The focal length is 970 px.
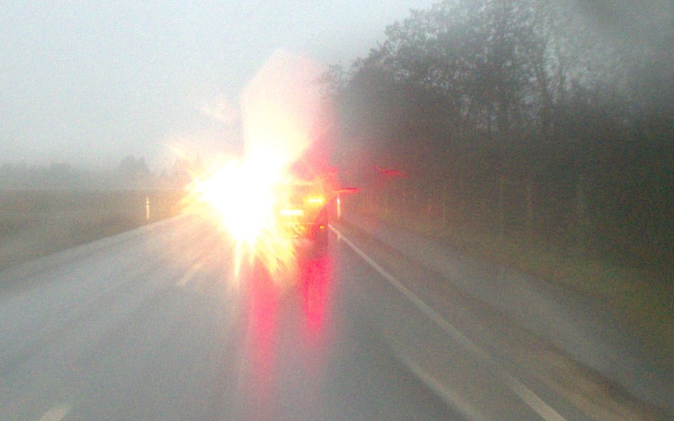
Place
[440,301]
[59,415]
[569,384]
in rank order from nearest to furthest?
[59,415], [569,384], [440,301]

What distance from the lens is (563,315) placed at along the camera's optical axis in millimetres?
13396

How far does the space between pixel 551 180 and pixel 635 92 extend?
5.34 meters

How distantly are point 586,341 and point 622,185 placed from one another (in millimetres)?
12346

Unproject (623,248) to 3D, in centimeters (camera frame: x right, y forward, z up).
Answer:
(638, 2187, -81)

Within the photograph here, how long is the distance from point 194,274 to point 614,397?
31.6 ft

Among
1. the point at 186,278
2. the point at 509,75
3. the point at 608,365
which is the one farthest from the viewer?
the point at 509,75

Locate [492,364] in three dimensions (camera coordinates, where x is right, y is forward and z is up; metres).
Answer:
(1.39, 8.80, -1.32)

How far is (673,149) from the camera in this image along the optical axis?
853 inches

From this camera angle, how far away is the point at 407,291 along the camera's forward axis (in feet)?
48.1

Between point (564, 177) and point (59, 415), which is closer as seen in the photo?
point (59, 415)

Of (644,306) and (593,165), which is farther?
(593,165)

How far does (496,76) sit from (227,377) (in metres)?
32.4

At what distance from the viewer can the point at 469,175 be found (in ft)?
133

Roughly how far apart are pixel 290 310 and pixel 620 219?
825 centimetres

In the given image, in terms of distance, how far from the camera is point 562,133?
3193 cm

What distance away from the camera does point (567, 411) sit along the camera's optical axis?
270 inches

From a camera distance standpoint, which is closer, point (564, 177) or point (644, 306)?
point (644, 306)

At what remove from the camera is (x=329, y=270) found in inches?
859

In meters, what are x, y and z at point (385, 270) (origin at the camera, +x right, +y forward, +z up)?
(0.87, 17.67, -1.05)

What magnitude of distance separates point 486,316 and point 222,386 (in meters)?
5.55

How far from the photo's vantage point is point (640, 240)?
18.6 meters

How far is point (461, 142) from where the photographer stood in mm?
42518
